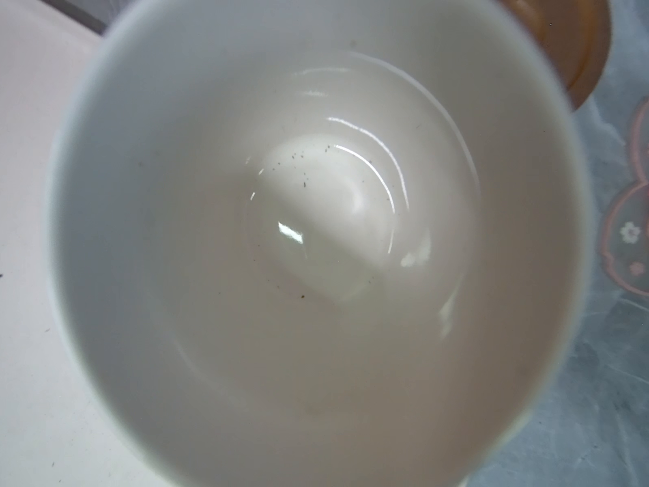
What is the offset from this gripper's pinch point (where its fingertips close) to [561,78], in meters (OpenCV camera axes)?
(0.138, -0.134, 0.063)

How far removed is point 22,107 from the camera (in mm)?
142

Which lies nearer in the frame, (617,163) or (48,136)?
(48,136)

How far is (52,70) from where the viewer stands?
142 millimetres

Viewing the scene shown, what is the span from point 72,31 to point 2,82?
0.05 metres

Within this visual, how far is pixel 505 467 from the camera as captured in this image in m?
0.18

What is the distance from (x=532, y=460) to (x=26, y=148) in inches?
13.61

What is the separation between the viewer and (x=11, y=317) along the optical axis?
0.15 meters

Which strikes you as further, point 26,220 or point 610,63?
point 610,63

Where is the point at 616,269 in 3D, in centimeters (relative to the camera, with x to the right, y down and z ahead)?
(17.7, 1.4, 17.8)

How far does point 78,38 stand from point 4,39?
0.146 feet

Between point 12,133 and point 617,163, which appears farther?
point 617,163

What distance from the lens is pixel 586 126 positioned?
17.1cm

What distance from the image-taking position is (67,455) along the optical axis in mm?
154

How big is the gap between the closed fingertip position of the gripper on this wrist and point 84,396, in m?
0.15

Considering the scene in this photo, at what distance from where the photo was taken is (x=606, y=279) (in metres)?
0.18

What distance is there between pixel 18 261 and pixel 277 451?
0.587 ft

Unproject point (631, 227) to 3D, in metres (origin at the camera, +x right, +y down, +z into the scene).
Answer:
(0.185, -0.009, 0.177)

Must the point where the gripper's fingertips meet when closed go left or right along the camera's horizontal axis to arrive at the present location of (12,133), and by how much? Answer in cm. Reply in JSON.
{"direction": "left", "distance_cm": 17.0}

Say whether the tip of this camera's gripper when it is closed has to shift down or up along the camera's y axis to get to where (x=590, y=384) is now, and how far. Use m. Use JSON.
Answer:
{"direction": "down", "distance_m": 0.033}

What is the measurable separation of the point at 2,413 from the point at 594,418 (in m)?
0.35

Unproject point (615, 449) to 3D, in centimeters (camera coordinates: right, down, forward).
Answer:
(17.9, 11.9, 18.4)

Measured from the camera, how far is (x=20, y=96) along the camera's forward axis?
0.14 m

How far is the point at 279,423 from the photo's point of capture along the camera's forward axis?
0.308 feet

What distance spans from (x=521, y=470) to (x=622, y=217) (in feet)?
0.52
